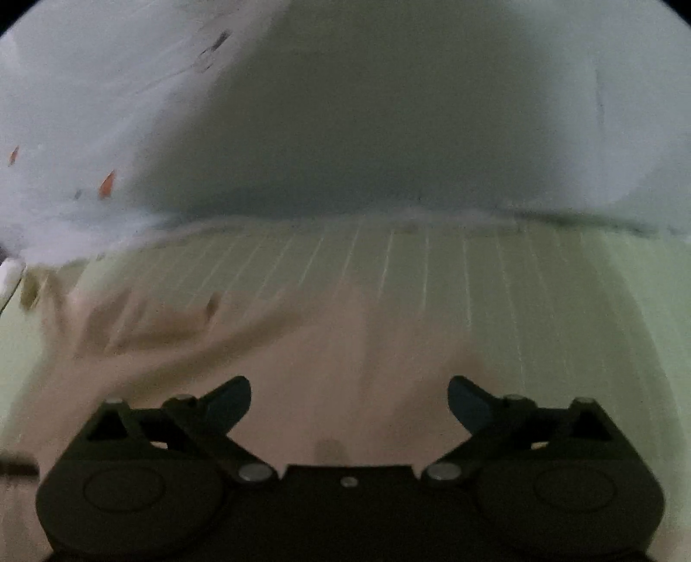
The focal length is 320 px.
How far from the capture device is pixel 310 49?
23.7 cm

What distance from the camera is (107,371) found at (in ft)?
0.708

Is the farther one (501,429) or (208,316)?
(208,316)

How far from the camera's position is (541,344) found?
203 millimetres

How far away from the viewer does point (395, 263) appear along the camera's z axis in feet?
0.940

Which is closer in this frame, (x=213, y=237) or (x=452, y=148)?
(x=452, y=148)

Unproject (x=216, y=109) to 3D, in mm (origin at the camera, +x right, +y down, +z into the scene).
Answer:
(-150, -220, 286)

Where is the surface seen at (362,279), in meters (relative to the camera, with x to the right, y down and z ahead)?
(0.010, -0.024, 0.275)

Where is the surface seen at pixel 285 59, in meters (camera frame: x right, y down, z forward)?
(-0.065, -0.247, 0.245)

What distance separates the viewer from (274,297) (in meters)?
0.267

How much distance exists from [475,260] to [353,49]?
0.773 ft

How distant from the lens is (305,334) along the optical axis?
0.232m

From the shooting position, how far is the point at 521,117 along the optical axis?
25.3cm

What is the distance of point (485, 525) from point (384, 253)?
0.273 metres

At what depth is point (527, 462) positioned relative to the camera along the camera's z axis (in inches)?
2.12

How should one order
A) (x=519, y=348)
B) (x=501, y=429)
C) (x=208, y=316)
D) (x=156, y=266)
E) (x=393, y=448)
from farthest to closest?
(x=156, y=266) → (x=208, y=316) → (x=519, y=348) → (x=393, y=448) → (x=501, y=429)

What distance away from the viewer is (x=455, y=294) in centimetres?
24.9

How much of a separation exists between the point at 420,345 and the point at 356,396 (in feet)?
0.189

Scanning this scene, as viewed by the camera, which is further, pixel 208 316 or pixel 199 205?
pixel 199 205

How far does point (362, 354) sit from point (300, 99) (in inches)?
10.18

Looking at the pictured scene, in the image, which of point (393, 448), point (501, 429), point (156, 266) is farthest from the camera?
point (156, 266)

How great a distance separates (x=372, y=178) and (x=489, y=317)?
0.647ft

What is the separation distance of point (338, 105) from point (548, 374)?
303 millimetres
